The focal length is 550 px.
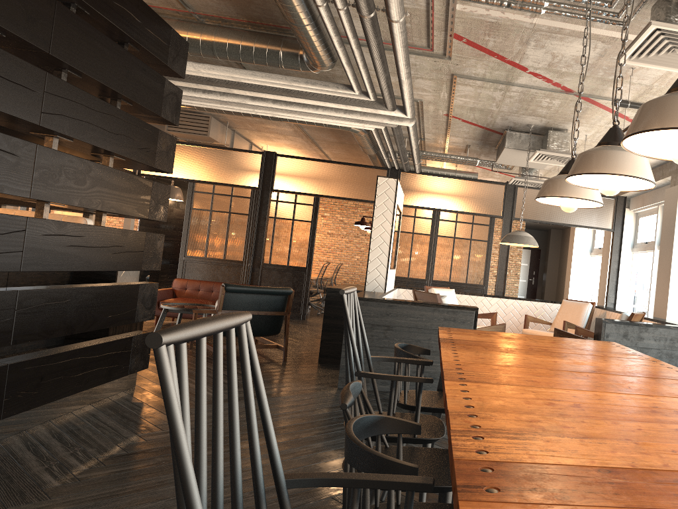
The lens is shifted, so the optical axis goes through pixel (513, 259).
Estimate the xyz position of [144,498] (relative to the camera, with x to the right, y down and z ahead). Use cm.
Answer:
(-164, 106, 245)

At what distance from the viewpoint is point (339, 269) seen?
13589mm

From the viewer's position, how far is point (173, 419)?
71 cm

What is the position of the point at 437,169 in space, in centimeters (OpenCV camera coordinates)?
(-138, -162, 992)

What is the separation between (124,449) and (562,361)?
2450 millimetres

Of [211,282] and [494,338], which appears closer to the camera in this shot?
[494,338]

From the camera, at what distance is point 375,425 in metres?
1.52

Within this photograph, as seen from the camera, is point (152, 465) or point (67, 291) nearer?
point (152, 465)

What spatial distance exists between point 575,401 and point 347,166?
816 cm

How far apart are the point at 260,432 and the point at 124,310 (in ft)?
4.69

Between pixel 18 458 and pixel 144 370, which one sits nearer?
pixel 18 458

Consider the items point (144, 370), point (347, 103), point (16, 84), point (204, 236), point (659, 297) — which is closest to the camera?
point (16, 84)

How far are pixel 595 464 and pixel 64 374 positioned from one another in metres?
3.65

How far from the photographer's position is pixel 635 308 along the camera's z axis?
10.2 meters

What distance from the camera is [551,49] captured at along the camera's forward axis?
4683 mm

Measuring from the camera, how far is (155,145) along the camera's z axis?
4.08 m

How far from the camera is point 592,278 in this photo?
1313cm

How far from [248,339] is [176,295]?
816cm

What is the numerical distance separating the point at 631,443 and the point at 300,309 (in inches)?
375

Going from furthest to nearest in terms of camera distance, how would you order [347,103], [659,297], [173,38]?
[659,297] → [347,103] → [173,38]

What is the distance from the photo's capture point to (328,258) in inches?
533

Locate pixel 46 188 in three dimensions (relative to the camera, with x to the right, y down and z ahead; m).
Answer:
(-2.55, -0.39, 3.00)

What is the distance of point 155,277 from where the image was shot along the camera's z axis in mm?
13944
